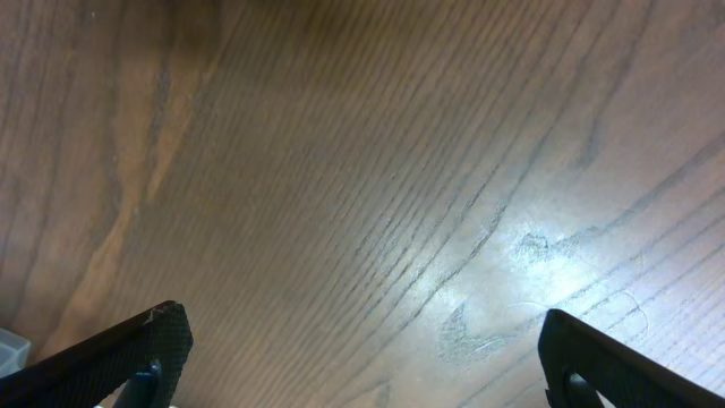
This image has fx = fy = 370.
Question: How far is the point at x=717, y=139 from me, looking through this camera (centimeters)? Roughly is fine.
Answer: 17

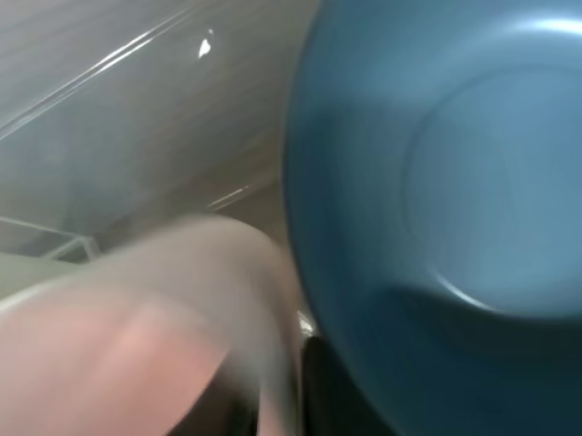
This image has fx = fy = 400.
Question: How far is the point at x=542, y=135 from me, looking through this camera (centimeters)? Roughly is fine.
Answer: 15

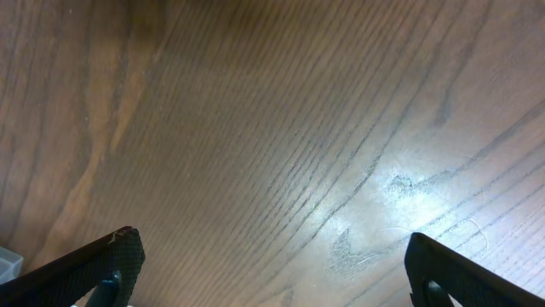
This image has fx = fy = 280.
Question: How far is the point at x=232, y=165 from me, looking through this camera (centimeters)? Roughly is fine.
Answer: 20

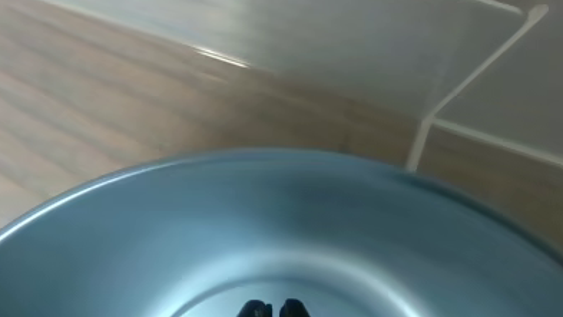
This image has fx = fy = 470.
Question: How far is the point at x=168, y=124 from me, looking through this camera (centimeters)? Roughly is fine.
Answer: 18

